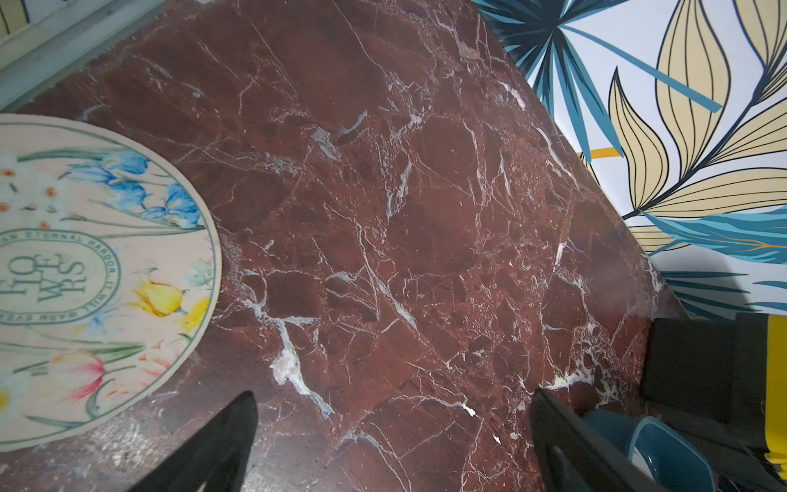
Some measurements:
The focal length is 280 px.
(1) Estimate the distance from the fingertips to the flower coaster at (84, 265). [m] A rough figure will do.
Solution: Close to 0.21 metres.
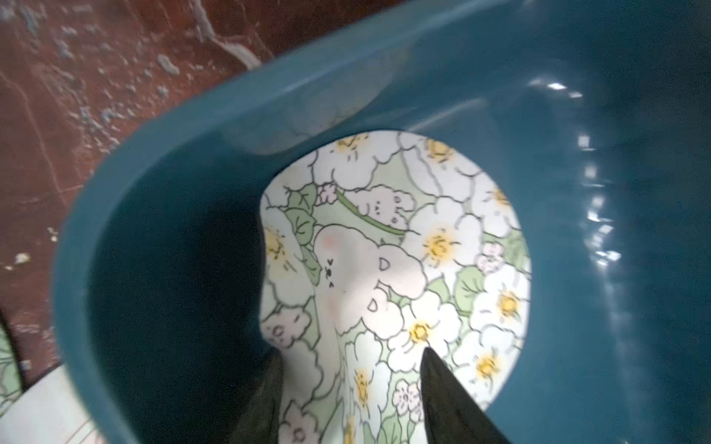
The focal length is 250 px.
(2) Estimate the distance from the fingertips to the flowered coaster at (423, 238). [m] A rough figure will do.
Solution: Close to 0.07 metres.
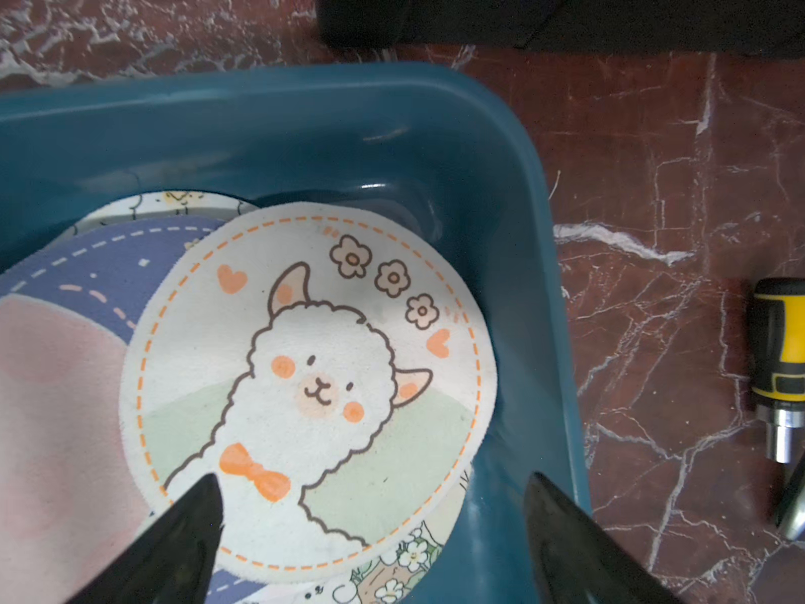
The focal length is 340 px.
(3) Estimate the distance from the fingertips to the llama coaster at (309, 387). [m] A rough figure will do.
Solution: Close to 0.07 metres.
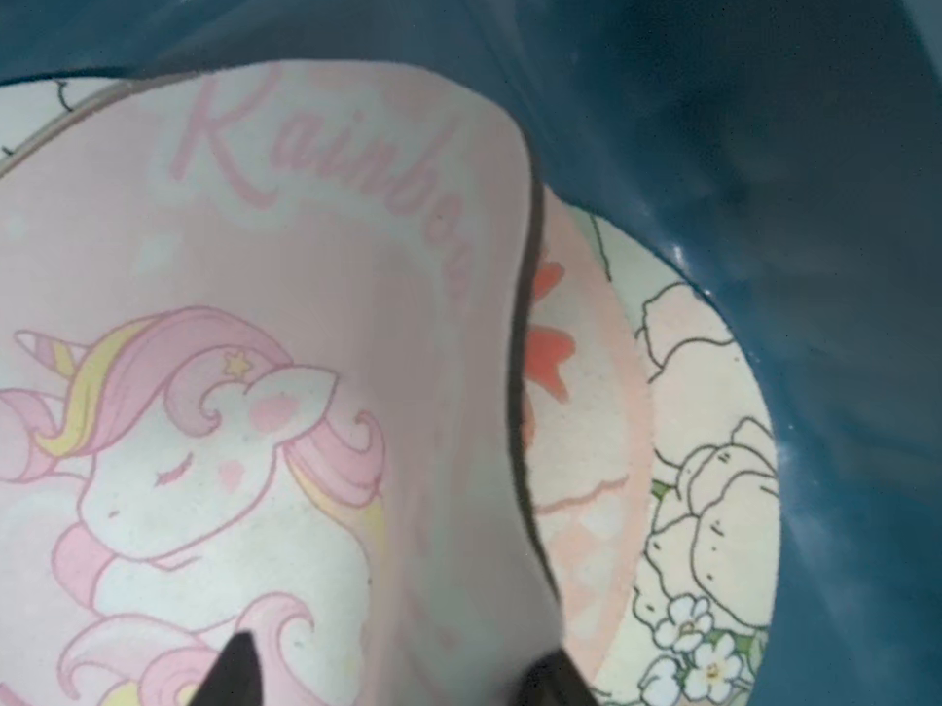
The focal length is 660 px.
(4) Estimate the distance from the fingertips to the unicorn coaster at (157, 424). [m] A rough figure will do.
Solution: Close to 0.07 metres.
